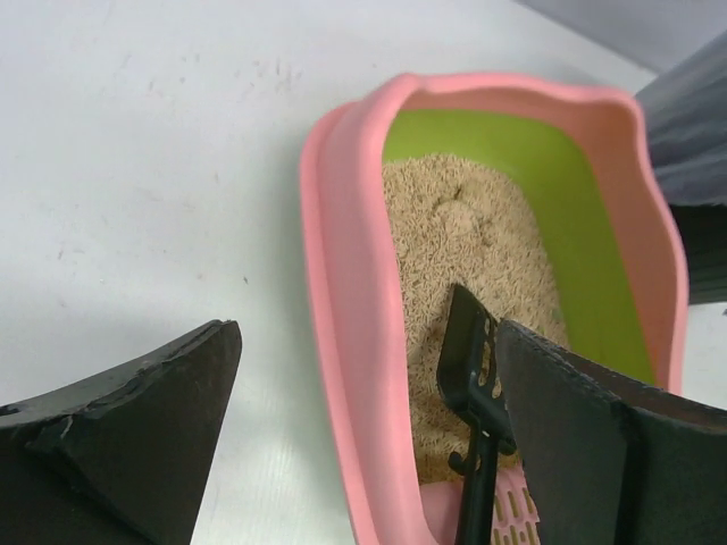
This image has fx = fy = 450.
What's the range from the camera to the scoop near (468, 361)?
About 30.1 cm
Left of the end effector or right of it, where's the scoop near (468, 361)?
Right
